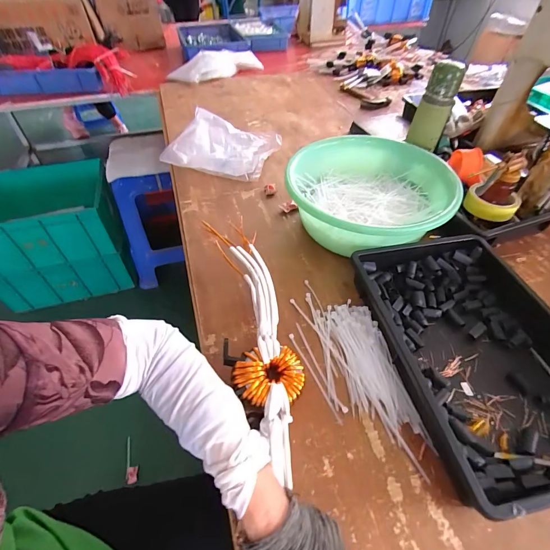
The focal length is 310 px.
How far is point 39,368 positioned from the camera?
0.239m

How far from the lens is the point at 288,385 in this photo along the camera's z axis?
398 millimetres

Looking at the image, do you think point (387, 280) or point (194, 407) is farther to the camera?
point (387, 280)

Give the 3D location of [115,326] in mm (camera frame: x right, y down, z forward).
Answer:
(-163, 53, 322)

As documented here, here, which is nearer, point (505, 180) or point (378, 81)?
point (505, 180)

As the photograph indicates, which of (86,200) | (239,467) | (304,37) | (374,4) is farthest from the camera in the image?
(374,4)

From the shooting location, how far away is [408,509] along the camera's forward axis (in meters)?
0.348

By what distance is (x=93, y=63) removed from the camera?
1099 millimetres

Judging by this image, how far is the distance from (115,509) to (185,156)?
2.288ft

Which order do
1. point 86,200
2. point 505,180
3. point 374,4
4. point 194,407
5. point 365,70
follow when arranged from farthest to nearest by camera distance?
point 374,4, point 86,200, point 365,70, point 505,180, point 194,407

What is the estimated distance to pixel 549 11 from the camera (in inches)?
24.46

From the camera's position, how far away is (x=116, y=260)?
1.330 meters

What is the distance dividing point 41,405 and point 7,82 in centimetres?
137.5

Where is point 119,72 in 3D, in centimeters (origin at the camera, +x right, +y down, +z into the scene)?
(-55.4, -72.2, 112.3)

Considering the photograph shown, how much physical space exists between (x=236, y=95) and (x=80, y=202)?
0.867 metres

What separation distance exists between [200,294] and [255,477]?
1.056 ft

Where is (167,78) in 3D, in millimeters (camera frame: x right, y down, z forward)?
(-413, -753, 1208)

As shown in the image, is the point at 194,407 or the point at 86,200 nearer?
the point at 194,407

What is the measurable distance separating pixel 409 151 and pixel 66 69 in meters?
1.209

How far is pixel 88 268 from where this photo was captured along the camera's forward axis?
131.6cm

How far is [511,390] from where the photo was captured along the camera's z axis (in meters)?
0.440

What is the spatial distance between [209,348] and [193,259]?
19.8 centimetres

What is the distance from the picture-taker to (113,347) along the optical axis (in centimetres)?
30.3
